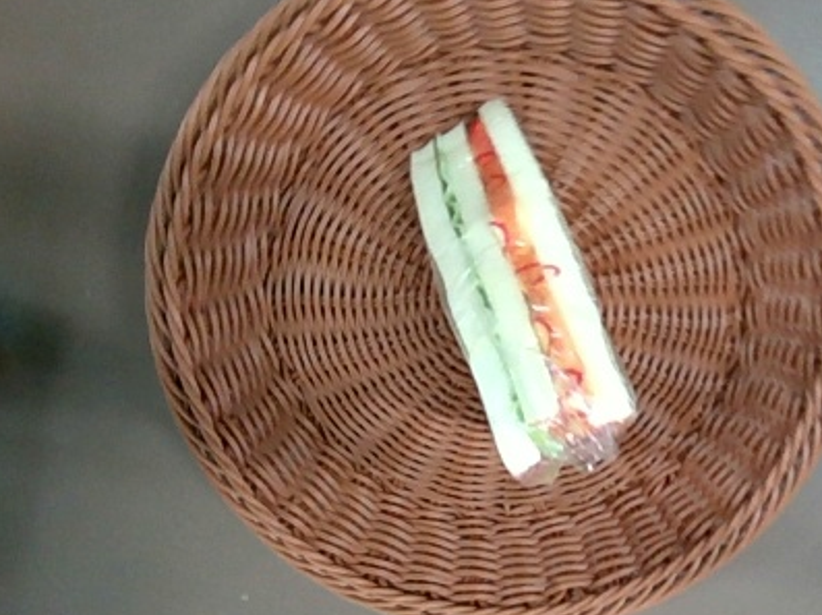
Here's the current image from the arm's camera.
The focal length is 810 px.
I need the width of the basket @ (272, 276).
0.289 m.

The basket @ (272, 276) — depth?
0.364 m.

